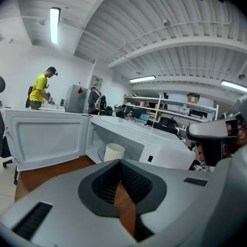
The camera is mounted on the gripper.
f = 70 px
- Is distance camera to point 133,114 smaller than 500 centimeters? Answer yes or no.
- yes
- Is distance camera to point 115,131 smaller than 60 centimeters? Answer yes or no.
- yes
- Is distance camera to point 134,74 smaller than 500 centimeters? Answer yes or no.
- yes
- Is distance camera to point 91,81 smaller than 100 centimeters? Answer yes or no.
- no
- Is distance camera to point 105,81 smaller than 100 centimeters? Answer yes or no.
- no
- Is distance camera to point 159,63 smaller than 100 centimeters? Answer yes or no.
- no
